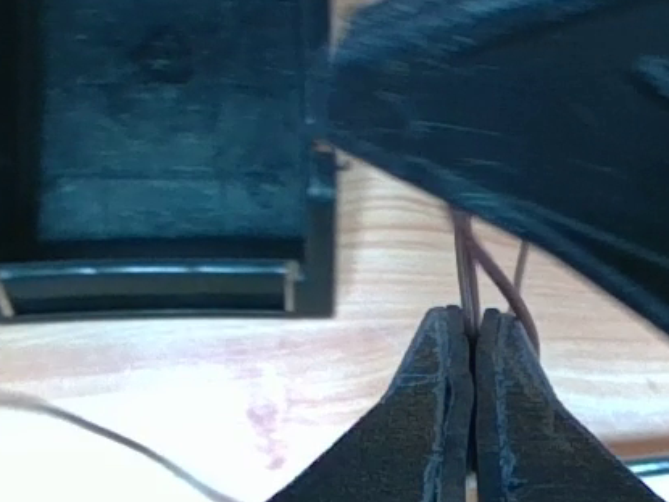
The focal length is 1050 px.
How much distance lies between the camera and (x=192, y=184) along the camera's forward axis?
38.4 cm

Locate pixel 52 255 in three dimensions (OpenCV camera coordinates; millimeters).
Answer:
(-96, 1, 379)

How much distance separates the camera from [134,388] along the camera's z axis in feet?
1.272

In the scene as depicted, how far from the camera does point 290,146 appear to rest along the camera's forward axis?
0.383 m

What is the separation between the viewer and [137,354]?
38.7 cm

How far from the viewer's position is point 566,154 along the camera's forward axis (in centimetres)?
10.0

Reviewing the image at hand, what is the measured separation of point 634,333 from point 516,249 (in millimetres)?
55

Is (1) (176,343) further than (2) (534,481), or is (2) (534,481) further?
(1) (176,343)

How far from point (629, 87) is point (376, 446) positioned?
40mm

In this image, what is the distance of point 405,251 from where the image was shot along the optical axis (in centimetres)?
38.5

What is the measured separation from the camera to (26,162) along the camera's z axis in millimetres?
383

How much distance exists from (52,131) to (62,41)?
0.105 ft

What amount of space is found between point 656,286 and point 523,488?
0.096 feet

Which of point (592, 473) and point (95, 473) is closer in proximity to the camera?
point (592, 473)

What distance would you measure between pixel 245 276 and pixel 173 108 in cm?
7.7

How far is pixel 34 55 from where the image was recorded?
382 mm

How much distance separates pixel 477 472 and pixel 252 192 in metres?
0.298

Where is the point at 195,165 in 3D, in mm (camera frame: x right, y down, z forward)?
(-48, -31, 384)

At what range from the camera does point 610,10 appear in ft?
0.292

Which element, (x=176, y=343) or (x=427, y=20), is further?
(x=176, y=343)

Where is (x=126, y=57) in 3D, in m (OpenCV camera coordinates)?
(-0.072, -0.069, 0.383)
